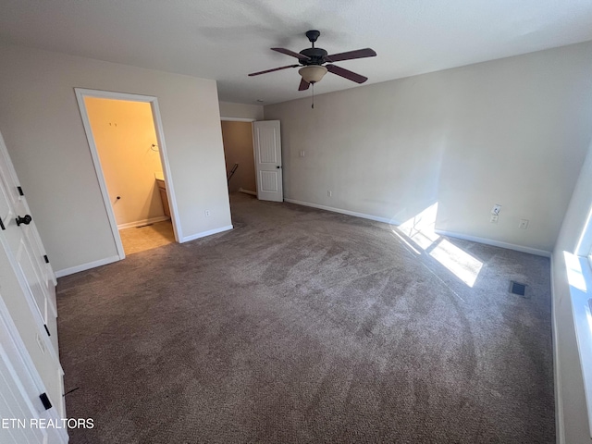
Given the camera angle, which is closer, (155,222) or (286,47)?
(286,47)

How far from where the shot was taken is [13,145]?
235 centimetres

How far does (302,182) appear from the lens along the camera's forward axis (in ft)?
18.3

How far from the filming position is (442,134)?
135 inches

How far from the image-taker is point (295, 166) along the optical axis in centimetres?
560

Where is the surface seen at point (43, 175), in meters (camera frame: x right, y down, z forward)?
(-2.71, -0.50, 2.54)

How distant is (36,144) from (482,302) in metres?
4.71

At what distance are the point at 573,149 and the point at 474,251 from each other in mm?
1475

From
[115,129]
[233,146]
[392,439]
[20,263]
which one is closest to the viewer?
[392,439]

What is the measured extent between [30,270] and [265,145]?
15.9ft

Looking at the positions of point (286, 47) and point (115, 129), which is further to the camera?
point (115, 129)

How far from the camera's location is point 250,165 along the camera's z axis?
6879 millimetres

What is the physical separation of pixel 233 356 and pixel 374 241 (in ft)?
8.52

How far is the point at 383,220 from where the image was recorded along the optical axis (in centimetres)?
442

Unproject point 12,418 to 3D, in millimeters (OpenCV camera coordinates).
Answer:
(-1026, 711, 857)

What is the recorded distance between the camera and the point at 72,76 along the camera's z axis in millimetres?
2533

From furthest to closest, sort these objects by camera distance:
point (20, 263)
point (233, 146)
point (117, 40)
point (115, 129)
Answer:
point (233, 146) → point (115, 129) → point (117, 40) → point (20, 263)

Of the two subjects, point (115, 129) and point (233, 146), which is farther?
point (233, 146)

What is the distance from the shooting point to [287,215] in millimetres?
5004

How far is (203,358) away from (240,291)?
2.66ft

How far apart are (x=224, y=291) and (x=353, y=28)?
8.97 feet

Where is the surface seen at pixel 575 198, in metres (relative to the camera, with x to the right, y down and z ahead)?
(2.91, -0.25, 2.46)

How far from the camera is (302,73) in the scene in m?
2.10
